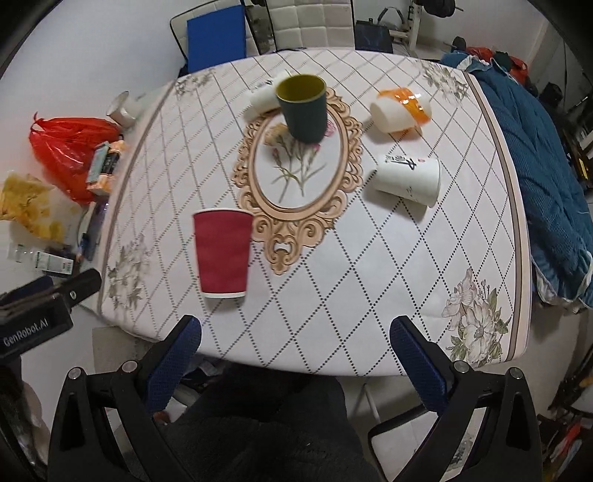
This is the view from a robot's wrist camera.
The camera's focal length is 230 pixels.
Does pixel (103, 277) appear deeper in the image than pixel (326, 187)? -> yes
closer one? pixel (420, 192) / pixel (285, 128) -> pixel (420, 192)
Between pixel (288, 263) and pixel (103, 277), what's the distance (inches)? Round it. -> around 17 inches
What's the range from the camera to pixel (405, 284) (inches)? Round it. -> around 12 inches
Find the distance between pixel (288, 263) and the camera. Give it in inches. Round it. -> around 13 inches
